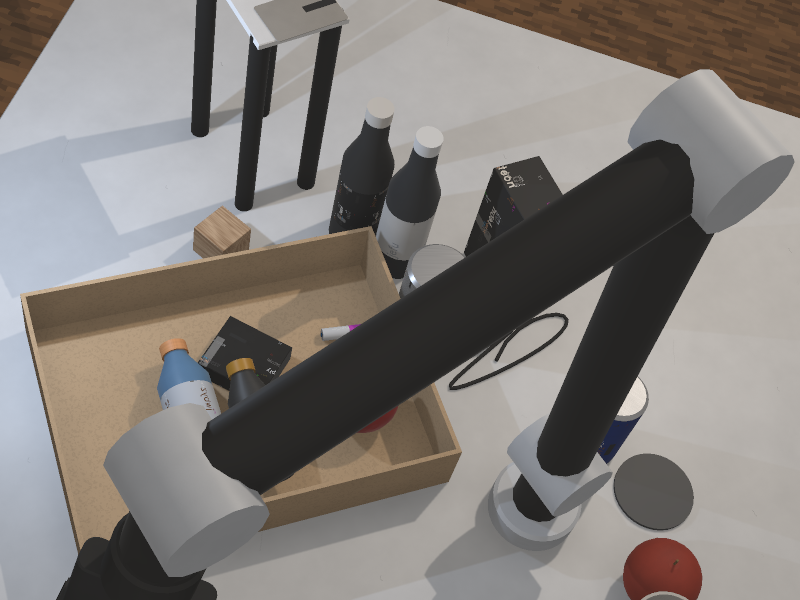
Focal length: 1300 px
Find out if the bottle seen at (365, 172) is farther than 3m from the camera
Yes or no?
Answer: no
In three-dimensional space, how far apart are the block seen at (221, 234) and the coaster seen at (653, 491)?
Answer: around 0.57m
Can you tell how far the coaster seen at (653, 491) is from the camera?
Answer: around 1.46m
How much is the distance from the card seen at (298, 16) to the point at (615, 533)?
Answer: around 0.66m
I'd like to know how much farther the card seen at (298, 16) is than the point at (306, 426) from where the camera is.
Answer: around 0.56m
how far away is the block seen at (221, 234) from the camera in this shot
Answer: around 1.51m
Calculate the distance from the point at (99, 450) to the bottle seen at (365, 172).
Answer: around 0.42m
